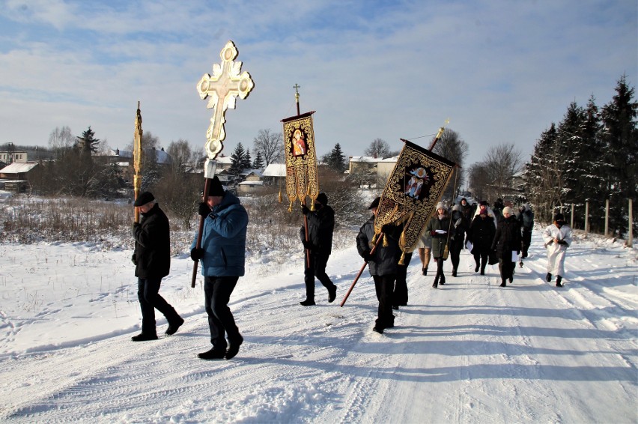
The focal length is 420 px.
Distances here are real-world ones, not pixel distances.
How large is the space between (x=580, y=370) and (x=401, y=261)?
2.51m

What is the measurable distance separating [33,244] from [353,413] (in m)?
15.9

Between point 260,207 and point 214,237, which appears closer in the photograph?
point 214,237

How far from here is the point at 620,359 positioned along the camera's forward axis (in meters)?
5.36

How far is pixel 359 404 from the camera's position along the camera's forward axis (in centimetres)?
395

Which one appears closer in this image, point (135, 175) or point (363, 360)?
point (363, 360)

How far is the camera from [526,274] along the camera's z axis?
11.7 meters

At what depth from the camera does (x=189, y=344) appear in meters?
5.32

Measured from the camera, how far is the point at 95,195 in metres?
48.4

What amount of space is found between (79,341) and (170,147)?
7522cm

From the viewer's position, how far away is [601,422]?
3.84 meters

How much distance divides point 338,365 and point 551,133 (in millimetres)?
47894

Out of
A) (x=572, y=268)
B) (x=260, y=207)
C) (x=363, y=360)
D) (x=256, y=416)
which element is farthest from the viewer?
(x=260, y=207)

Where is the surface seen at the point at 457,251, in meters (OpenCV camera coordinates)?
(3.60, 1.02, 10.91)

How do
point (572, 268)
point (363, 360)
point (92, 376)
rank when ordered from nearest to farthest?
1. point (92, 376)
2. point (363, 360)
3. point (572, 268)

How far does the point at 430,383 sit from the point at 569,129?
127 feet

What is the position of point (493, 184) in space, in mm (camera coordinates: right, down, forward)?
(25522, -4007, 61719)

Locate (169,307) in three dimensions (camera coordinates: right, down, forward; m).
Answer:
(-2.04, 1.30, 5.75)

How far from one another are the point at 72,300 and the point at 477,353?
790 centimetres

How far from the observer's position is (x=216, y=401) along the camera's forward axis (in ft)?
12.5

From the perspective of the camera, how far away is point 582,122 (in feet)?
112

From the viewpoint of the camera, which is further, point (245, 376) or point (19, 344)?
point (19, 344)

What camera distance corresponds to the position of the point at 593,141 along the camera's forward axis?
3300 centimetres
